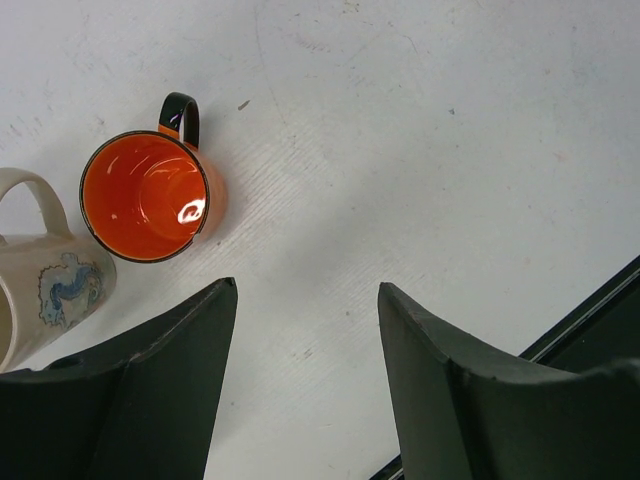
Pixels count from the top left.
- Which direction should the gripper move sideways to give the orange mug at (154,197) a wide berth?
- Right
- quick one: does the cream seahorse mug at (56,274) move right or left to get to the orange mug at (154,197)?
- Right
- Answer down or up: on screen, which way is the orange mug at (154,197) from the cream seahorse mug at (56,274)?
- Up
